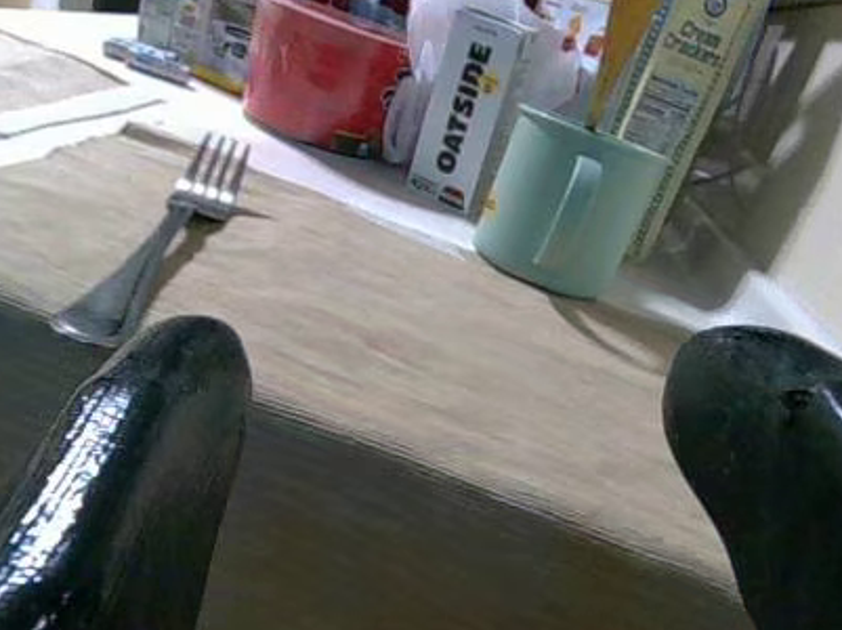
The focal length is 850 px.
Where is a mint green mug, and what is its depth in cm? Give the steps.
Position in the image: (574, 187)
Opposite edges: (535, 284), (595, 134)
Size in the image = √((595 - 535)² + (284 - 134)²) = 162 px
Real size ≈ 8.1 cm
Depth = focal length · real size / size in the image = 850 · 8.1 / 162 = 42.5 cm
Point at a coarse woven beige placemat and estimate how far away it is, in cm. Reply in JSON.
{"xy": [471, 607], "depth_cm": 24.9}
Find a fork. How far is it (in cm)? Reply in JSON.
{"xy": [108, 313], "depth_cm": 26.0}
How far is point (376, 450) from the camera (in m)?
0.242
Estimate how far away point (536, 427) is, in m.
0.283
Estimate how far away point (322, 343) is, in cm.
29.0
